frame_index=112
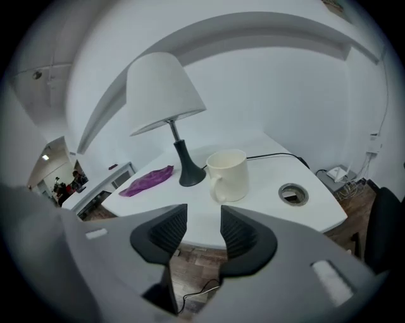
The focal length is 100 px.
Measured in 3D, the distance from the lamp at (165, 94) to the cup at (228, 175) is 19.0 cm.
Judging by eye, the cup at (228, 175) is 16.4 cm from the camera.
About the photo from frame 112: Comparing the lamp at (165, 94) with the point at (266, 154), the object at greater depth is the point at (266, 154).
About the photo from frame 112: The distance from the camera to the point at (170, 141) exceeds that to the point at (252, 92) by 27.6 cm.
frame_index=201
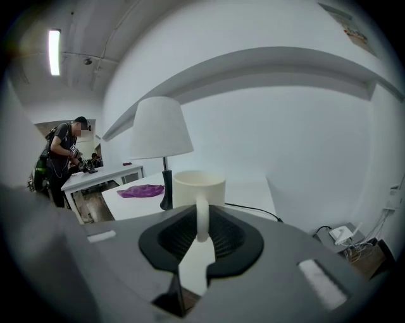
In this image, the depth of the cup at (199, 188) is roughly 11.2 cm.
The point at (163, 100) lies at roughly 22.8 cm from the camera.
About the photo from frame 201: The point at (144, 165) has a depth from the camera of 111.6 cm.
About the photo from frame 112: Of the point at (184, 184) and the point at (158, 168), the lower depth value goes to the point at (184, 184).
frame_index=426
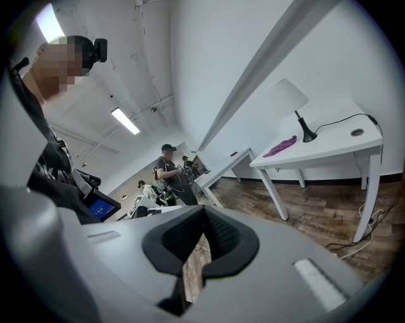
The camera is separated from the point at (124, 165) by 318.3 cm.
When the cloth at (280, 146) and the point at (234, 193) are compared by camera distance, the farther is the point at (234, 193).
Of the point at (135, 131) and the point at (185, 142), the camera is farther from the point at (185, 142).
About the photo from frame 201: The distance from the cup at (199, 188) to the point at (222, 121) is 55.6 cm.
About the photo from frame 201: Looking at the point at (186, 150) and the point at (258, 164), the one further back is the point at (258, 164).
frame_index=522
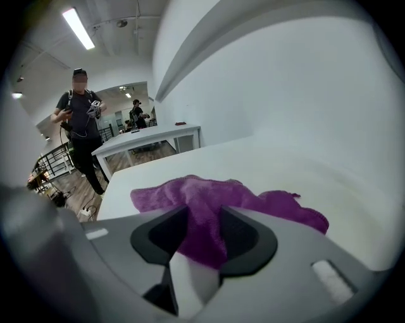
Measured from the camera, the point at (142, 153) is 238.0 cm away.
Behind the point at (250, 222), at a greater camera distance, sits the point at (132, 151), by 249.0 cm.
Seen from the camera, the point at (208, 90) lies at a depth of 64.1 cm.
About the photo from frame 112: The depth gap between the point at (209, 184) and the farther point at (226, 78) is 17.6 cm.
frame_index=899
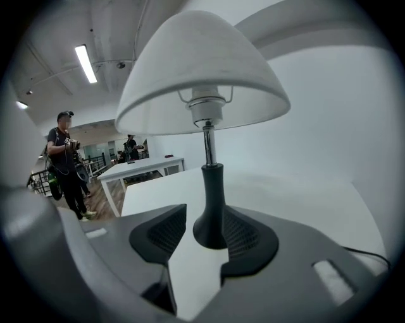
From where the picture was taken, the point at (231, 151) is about 57.6 cm away.
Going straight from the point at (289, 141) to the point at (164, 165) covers 112.9 cm.
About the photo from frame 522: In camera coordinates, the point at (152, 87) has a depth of 229.3 cm.
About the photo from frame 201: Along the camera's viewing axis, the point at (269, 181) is 49.7 cm out.
